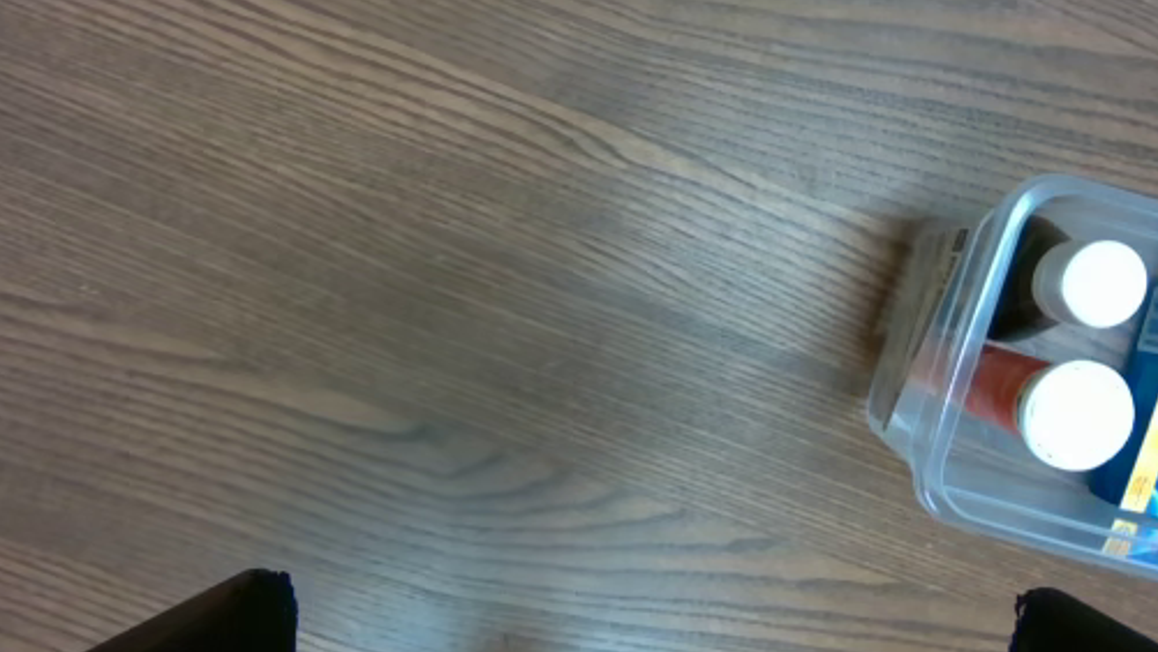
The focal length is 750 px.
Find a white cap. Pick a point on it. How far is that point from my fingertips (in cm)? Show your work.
Where the fingertips would meet: at (643, 615), depth ≈ 9.5 cm
White cap: at (1075, 408), depth ≈ 22.7 cm
Forward = object depth - fingertip depth = 22.7 - 9.5 = 13.2 cm
Right of the fingertips ≈ 13.0 cm
Down from the fingertips ≈ -1.6 cm
Distance = √(forward² + right² + down²) = √(13.2² + 13.0² + (-1.6)²) = 18.6 cm
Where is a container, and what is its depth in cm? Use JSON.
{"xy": [1020, 500], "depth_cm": 30.5}
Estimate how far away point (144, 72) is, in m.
0.328
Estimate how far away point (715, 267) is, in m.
0.356
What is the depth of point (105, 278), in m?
0.339
